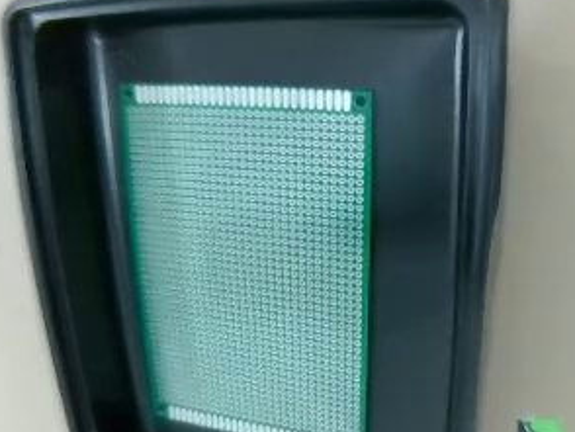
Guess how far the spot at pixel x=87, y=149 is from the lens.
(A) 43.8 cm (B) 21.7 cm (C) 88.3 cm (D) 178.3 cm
B
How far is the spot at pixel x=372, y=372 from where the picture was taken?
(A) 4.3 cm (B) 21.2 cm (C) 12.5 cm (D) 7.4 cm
B
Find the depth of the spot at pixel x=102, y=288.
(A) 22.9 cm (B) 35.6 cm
A
